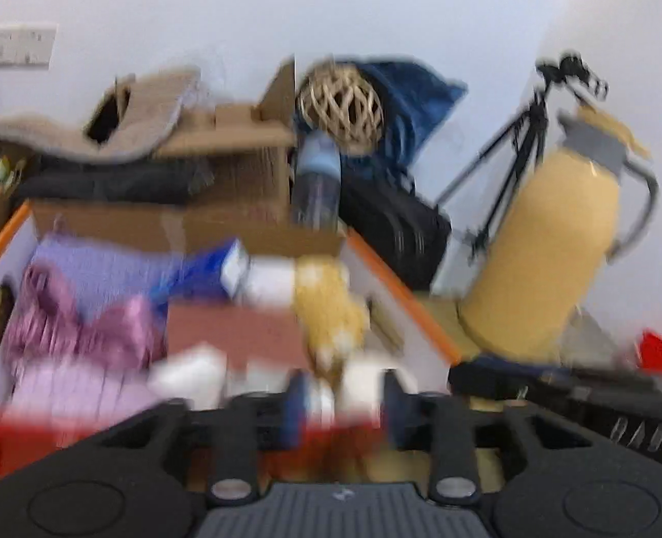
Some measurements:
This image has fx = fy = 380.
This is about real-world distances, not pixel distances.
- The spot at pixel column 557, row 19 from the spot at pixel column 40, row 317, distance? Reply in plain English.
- Just about 1.630m.
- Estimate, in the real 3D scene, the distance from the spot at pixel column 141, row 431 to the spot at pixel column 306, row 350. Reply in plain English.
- I'd say 0.220m.
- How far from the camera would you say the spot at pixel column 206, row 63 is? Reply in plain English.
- Somewhere near 0.665m.
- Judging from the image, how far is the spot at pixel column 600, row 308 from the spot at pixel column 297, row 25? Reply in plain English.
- Roughly 1.949m.
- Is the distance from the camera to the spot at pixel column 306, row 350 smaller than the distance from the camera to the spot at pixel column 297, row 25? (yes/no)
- Yes
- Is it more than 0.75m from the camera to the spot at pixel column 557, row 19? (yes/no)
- Yes
